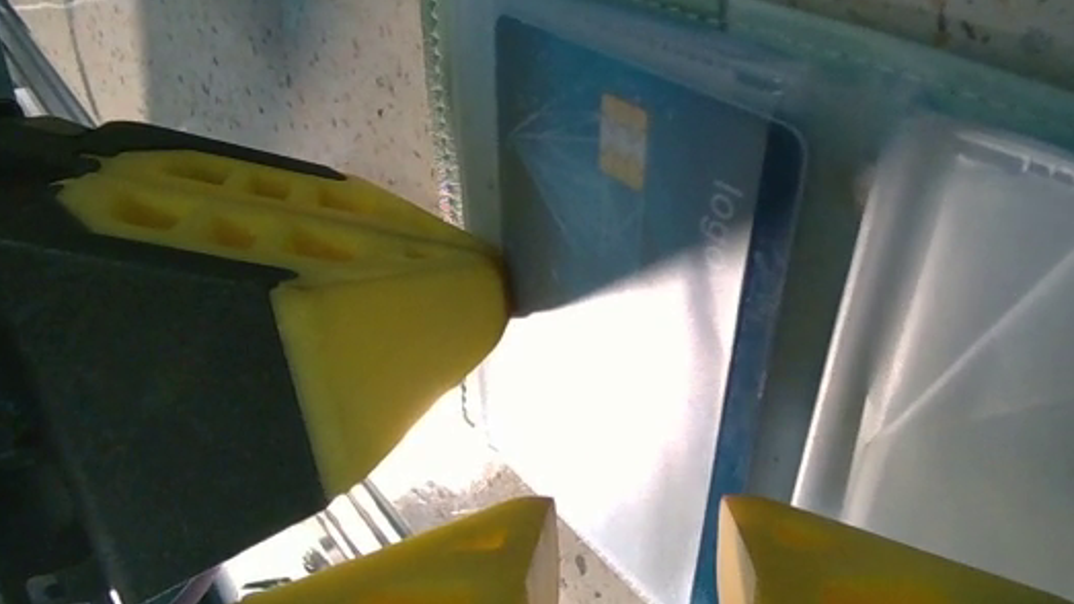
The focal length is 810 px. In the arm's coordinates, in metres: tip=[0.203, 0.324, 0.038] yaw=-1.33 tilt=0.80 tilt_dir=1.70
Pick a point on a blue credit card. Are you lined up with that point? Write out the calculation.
Blue credit card: pixel (647, 190)
Spot straight below the gripper: (743, 461)
Offset right in the image: about -0.016 m
Offset up in the image: about 0.034 m
Image right, in the arm's axes = (cos(yaw), sin(yaw)) = (cos(-1.33), sin(-1.33)) = (0.238, -0.971)
Image up, in the arm's axes = (-sin(yaw), cos(yaw)) = (0.971, 0.238)
Move = offset right * image right + offset up * image up = -0.016 * (0.238, -0.971) + 0.034 * (0.971, 0.238) = (0.029, 0.024) m
Target = tip + move = (0.203, 0.324) + (0.029, 0.024) = (0.232, 0.348) m
Length of the move = sqrt(0.029^2 + 0.024^2) = 0.038 m
Lined up (within 0.02 m)? 0.038 >= 0.02, so no
